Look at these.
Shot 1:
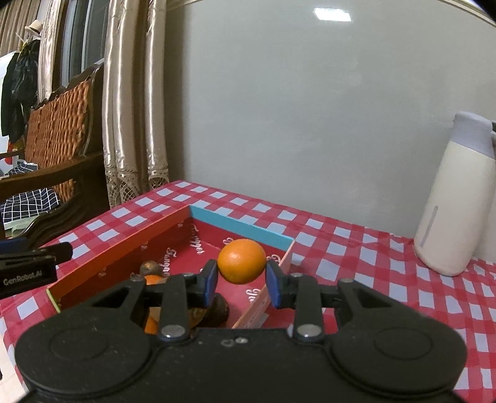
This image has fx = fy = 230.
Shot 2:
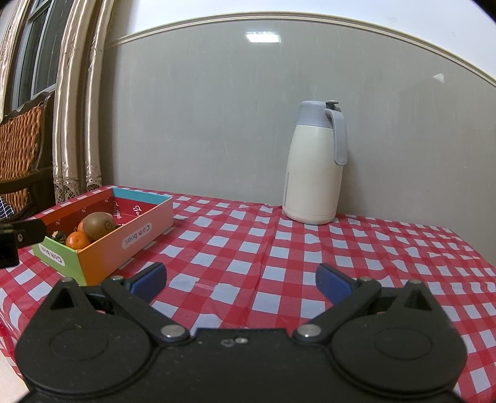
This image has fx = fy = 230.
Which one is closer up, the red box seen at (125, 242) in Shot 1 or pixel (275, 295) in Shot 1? pixel (275, 295) in Shot 1
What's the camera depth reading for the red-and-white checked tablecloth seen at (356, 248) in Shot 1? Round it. 34 centimetres
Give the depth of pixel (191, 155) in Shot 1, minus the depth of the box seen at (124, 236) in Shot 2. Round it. 34 centimetres
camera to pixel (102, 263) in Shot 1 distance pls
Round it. 22 centimetres
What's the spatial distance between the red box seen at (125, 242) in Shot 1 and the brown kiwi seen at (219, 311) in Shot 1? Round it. 14 centimetres
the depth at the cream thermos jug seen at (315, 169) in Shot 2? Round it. 45 centimetres
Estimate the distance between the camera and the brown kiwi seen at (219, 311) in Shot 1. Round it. 20 centimetres
